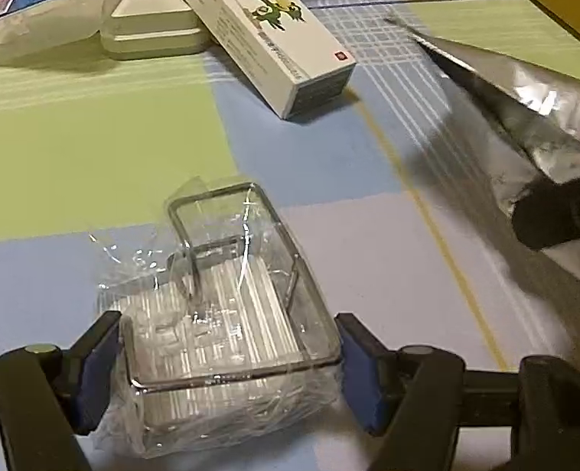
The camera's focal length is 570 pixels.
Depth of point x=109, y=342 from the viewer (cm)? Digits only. 12.9
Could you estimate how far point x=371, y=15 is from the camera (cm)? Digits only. 34.3
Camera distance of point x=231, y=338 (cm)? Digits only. 14.7
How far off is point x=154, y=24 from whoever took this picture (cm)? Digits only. 29.2
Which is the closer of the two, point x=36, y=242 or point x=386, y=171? point x=36, y=242
